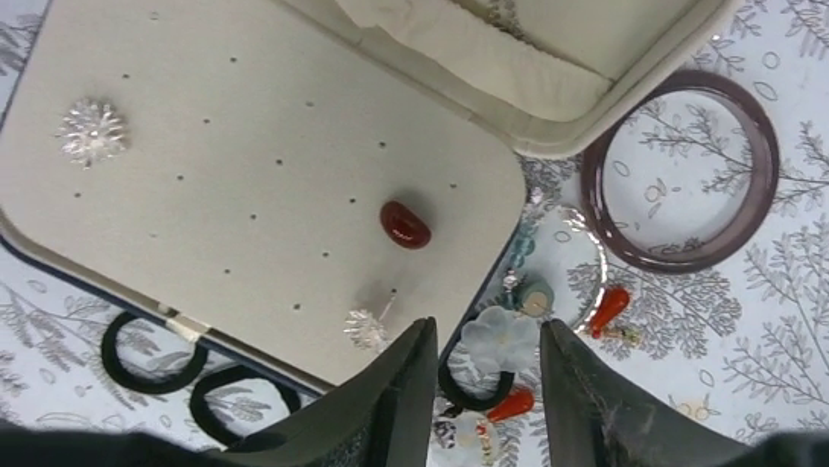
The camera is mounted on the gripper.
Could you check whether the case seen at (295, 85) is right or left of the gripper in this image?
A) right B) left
B)

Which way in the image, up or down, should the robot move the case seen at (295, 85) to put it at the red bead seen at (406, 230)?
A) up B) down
B)

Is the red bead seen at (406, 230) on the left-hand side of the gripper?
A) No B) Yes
B)

